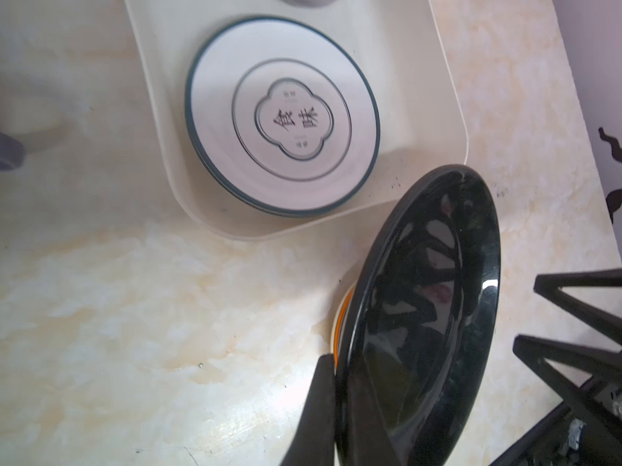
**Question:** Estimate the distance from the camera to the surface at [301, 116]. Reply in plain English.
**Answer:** 27.3 centimeters or so.

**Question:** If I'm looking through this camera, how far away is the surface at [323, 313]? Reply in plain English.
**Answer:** Roughly 26.5 centimeters.

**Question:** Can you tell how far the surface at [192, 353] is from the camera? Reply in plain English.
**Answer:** The surface at [192, 353] sits about 23.2 centimeters away.

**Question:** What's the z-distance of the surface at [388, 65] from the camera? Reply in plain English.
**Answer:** It's about 30.5 centimeters away.

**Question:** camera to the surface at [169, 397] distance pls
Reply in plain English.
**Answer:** Roughly 22.6 centimeters from the viewpoint.

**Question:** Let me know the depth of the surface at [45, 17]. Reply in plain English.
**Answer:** Depth: 22.2 centimeters.

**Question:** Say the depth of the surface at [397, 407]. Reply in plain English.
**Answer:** Estimated at 13.8 centimeters.

